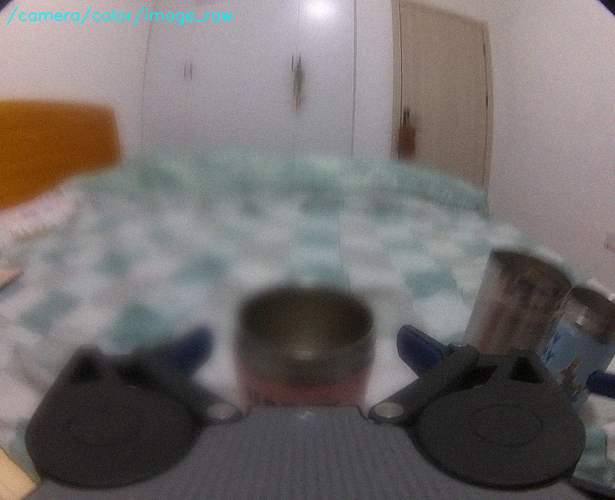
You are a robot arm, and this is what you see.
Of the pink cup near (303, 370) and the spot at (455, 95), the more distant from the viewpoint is the spot at (455, 95).
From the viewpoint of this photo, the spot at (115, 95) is 1.49 metres away.
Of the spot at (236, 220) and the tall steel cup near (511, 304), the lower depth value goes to the tall steel cup near (511, 304).
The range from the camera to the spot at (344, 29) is 1.67 metres.
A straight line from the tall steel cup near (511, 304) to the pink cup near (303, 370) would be 0.12 metres long.
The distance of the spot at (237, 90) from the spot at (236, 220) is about 1.61 metres.
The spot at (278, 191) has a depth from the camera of 0.95 metres.
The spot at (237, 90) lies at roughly 1.85 metres from the camera.
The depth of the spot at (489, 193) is 2.07 metres.
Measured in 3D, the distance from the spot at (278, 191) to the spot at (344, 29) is 1.71 metres.
